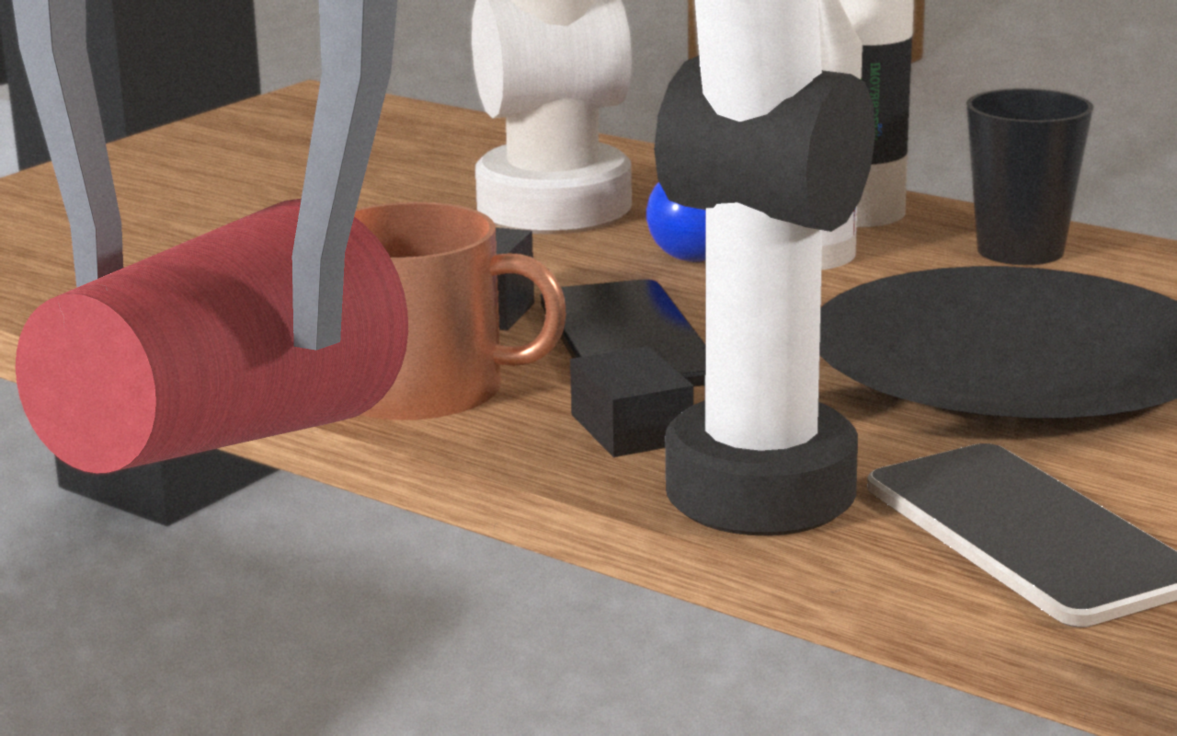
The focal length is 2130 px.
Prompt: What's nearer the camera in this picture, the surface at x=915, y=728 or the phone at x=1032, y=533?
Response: the phone at x=1032, y=533

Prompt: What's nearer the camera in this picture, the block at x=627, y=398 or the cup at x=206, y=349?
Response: the cup

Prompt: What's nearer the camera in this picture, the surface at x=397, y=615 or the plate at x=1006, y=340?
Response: the plate at x=1006, y=340

